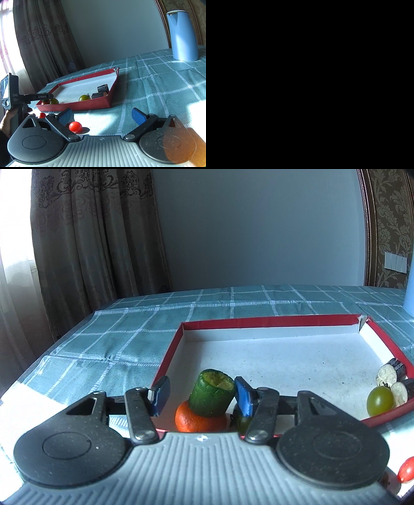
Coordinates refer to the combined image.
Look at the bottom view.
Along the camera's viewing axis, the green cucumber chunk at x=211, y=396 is 0.132 m out.
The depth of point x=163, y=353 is 0.294 m.
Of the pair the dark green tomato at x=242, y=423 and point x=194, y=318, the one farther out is point x=194, y=318.
